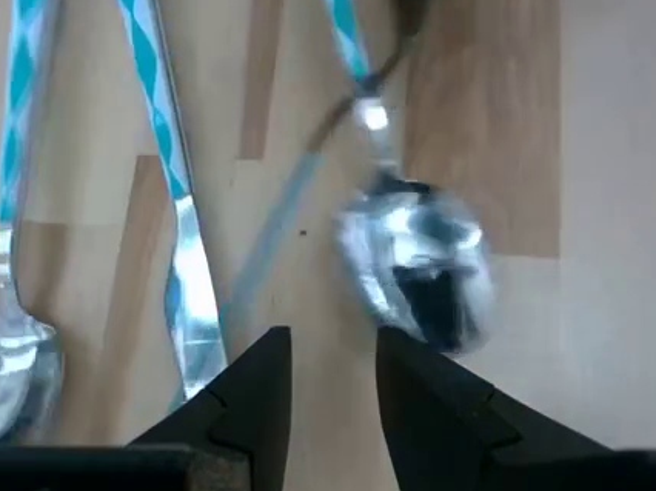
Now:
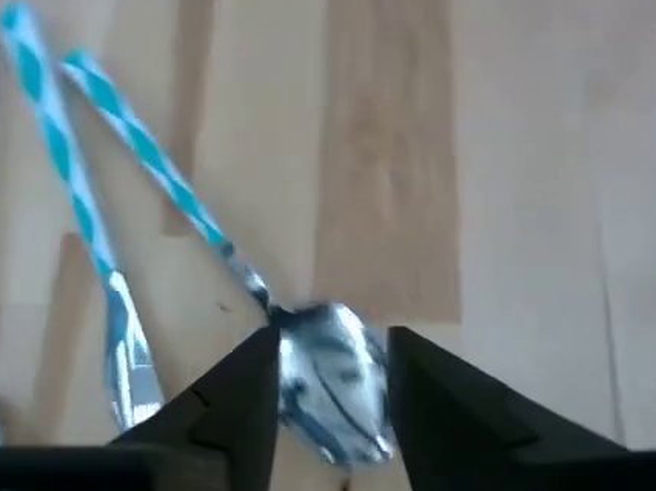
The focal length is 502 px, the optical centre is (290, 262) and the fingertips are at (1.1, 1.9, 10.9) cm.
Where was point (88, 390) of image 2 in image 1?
[158, 317]
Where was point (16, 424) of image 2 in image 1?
[84, 348]
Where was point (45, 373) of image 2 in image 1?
[116, 299]
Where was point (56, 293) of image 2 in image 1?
[128, 216]
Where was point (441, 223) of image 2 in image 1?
[540, 147]
